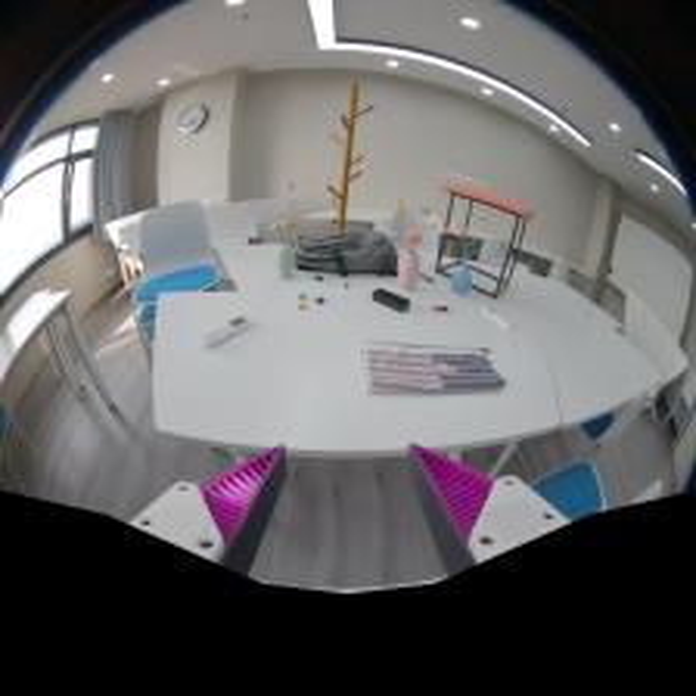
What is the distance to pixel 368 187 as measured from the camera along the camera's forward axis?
8.926 ft

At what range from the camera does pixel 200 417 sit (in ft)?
1.523

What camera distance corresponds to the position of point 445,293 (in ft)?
3.561

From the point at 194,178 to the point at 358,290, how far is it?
2571mm

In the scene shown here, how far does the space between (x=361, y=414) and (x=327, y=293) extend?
0.553 meters

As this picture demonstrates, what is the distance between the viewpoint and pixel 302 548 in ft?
2.856

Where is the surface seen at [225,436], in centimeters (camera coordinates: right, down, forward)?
(-22.5, 16.3, 44.2)

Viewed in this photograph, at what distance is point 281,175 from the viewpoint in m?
2.541

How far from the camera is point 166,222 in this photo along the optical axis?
1.086m

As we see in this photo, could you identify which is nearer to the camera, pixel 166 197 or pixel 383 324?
pixel 383 324

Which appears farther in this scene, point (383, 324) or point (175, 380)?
point (383, 324)

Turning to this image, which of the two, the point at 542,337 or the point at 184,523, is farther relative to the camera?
the point at 542,337

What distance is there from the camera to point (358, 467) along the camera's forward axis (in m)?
1.234

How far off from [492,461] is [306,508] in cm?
100.7

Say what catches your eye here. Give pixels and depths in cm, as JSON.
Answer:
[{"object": "white table", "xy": [296, 389], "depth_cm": 56.3}, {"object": "red-framed rack", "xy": [486, 200], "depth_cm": 90.1}, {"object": "container", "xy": [408, 256], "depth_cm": 98.7}, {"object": "wooden coat stand", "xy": [349, 156], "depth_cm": 130.3}]

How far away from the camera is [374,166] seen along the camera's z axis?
100.68 inches

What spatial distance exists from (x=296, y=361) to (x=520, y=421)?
55.5 cm

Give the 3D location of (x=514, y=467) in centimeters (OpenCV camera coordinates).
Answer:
(92.3, 67.1, 119.3)
